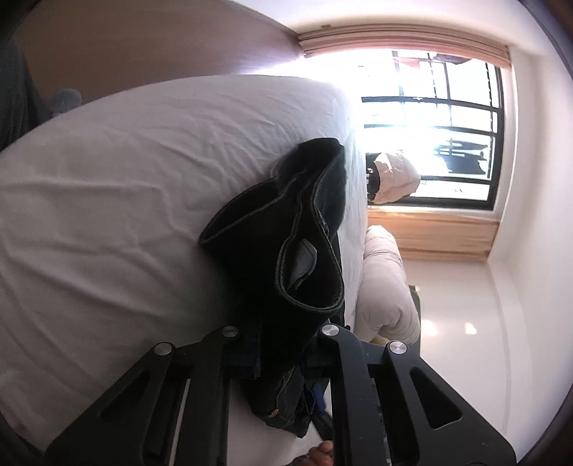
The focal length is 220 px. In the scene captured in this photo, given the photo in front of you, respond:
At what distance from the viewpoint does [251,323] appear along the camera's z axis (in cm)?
8.5

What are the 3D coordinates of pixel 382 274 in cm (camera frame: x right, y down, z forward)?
(71.2, 29.9, 145.9)

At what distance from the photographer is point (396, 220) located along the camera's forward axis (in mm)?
2915

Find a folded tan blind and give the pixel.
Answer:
(404,39)

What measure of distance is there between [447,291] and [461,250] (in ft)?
2.257

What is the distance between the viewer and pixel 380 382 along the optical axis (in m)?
0.061

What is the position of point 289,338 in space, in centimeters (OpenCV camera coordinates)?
(0.3, 4.0, 7.8)

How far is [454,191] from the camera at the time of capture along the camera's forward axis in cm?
257.2

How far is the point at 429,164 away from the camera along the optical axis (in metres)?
2.521

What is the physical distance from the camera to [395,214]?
2868 millimetres

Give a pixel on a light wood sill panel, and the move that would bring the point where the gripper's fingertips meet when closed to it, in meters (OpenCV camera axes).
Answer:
(433, 234), offset (2.240, 0.001, 2.635)

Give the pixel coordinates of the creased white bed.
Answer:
(125, 186)

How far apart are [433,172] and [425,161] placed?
0.778ft

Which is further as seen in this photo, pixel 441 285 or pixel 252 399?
pixel 441 285

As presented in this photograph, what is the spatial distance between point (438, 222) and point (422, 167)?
801mm

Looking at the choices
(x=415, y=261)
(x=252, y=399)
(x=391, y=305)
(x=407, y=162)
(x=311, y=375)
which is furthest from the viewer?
(x=415, y=261)

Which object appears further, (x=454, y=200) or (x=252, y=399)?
(x=454, y=200)

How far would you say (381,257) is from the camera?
1613 mm

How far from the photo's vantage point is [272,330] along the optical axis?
8.0 centimetres

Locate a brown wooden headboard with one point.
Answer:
(143, 46)

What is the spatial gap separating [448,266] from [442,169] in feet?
5.075
